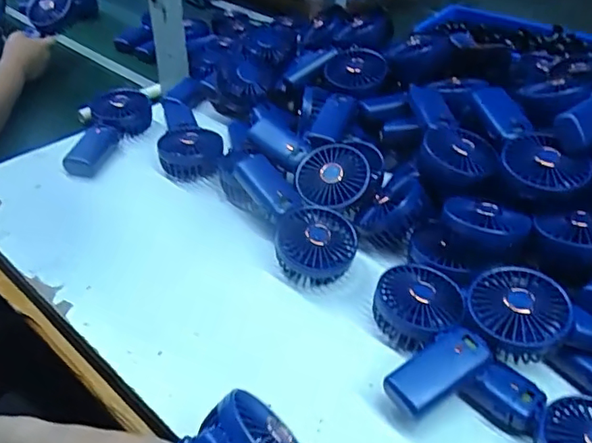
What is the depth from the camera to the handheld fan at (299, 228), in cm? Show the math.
Edges: (258, 154), (324, 285)
Physical size across the line of sight ≈ 16.7 cm
Size in the image = sqrt((324 - 258)^2 + (285 - 154)^2) = 147 px
Focal length ≈ 530 px
Distance from the camera = focal length * physical size / size in the image = 530 * 16.7 / 147 = 60.2 cm
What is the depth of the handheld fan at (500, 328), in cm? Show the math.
Edges: (544, 275), (414, 417)
Physical size across the line of sight ≈ 16.8 cm
Size in the image = sqrt((544 - 414)^2 + (417 - 275)^2) = 193 px
Distance from the camera = focal length * physical size / size in the image = 530 * 16.8 / 193 = 46.1 cm
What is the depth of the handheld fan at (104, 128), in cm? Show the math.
Edges: (62, 163), (147, 88)
Physical size across the line of sight ≈ 16.4 cm
Size in the image = sqrt((147 - 62)^2 + (163 - 88)^2) = 113 px
Distance from the camera = focal length * physical size / size in the image = 530 * 16.4 / 113 = 76.9 cm
